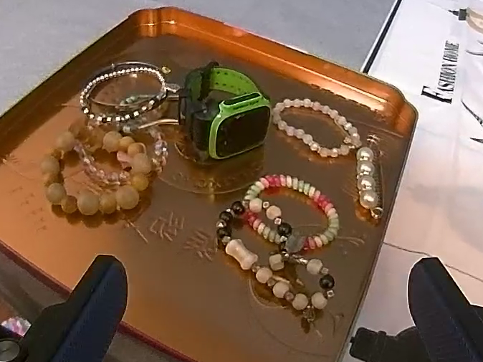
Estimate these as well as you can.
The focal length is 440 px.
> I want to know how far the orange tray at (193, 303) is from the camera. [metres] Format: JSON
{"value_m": 0.209}
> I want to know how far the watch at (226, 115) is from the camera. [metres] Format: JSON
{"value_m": 0.256}
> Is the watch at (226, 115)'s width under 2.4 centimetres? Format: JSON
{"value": false}
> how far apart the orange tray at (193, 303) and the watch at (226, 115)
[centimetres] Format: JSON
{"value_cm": 10.8}
